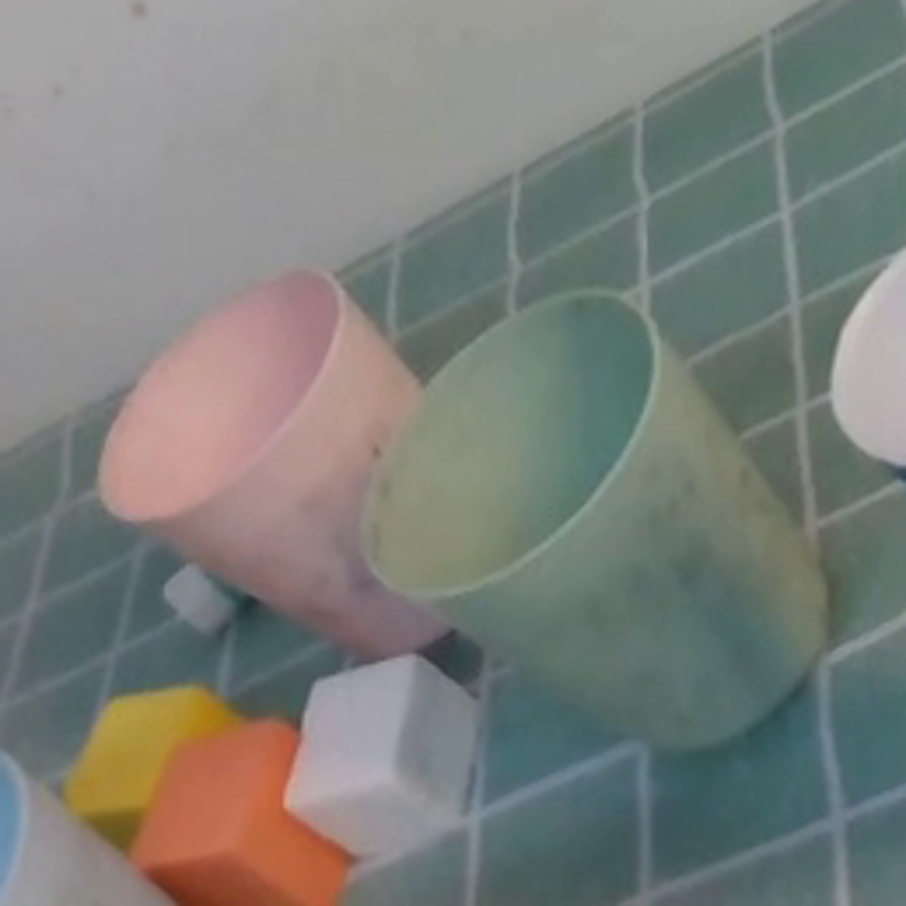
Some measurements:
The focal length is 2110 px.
Q1. check: width of the green cup < 30 mm? Reply YES or NO.
A1. NO

Q2. Need the green cup's length.
A2. I'd put the green cup at 107 mm.

Q3. Please tell me the depth of the green cup as seen from the camera.
A3. About 420 mm.

